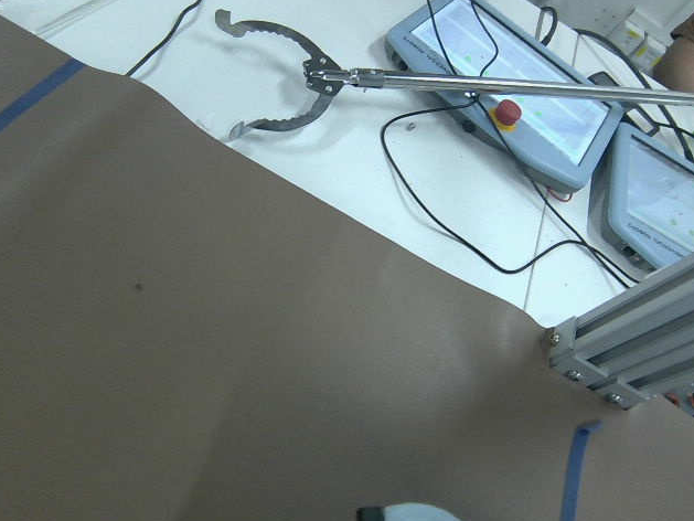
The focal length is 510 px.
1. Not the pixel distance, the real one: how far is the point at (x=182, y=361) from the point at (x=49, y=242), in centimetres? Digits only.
9.5
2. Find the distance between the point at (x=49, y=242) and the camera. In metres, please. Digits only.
0.269
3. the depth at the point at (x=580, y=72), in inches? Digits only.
29.3
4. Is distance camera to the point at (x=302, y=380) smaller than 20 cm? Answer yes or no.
No
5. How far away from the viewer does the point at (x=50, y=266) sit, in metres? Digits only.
0.264
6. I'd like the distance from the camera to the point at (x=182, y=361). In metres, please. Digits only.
0.264
